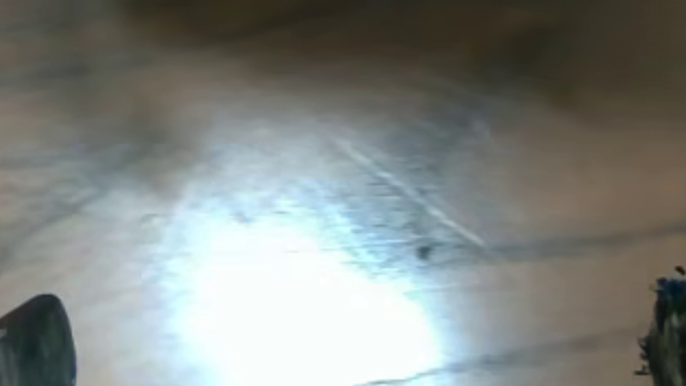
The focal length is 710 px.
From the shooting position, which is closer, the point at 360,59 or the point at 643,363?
the point at 360,59

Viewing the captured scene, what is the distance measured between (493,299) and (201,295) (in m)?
0.059

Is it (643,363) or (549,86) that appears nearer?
(549,86)

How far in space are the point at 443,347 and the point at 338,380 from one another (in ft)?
0.075

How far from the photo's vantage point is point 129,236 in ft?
0.459

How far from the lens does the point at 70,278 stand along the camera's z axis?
14.2cm

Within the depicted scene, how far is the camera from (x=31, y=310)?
0.304ft

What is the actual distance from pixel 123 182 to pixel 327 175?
3.9cm

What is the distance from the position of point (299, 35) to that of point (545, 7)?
0.151ft

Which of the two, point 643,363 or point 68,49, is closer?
point 68,49

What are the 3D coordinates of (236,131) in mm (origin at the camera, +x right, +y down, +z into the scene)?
(-20, -12, 134)

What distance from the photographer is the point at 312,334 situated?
149 millimetres

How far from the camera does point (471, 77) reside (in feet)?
0.433

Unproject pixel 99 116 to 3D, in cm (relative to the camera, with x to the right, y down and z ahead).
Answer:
(-4.6, -1.4, 13.1)

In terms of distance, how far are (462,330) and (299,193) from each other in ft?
0.148

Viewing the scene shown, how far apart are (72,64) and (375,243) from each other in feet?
0.219

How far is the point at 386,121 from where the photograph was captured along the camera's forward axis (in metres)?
0.134

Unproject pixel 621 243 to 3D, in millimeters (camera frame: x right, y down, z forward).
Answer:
(57, 10, 145)

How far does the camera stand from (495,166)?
5.44 inches

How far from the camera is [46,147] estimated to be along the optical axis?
133 mm

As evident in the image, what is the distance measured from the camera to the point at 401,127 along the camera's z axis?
0.135m
